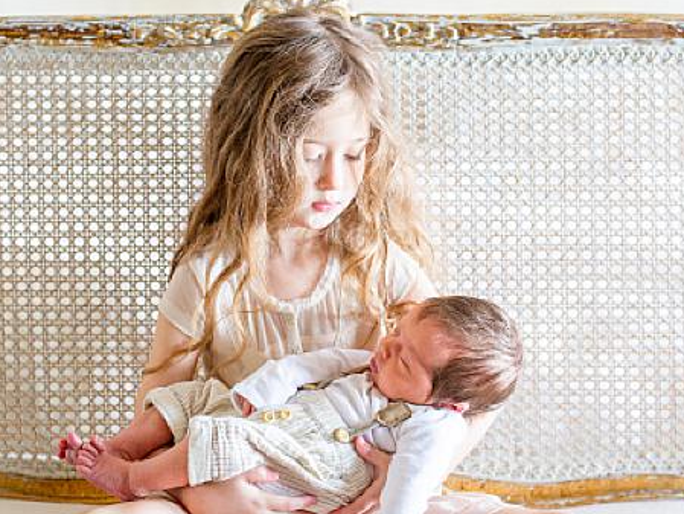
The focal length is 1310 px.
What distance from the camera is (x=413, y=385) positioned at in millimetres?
1387

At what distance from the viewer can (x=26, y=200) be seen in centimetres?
170

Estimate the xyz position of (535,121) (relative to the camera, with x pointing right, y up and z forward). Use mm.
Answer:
(251, 176, 1704)

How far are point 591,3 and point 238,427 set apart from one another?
92.4 inches

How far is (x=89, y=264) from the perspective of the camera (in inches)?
66.9

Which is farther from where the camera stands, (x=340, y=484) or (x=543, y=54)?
(x=543, y=54)

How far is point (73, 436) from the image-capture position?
151cm

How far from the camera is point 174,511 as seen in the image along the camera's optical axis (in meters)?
1.43

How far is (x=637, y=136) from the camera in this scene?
1.71 meters

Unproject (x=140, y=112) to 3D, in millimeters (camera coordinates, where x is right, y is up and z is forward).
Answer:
(-261, 188, 1693)

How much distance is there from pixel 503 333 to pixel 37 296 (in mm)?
652

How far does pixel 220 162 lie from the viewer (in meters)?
1.53

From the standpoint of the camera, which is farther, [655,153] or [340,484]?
[655,153]

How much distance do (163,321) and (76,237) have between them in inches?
8.8

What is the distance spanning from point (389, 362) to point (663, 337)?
1.59ft

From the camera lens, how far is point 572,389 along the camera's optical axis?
5.66ft

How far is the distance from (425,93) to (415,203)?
6.1 inches

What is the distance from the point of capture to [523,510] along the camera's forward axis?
57.4 inches

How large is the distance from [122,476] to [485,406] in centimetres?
41

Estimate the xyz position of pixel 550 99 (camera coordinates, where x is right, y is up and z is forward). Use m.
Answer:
(0.27, 0.20, 1.70)
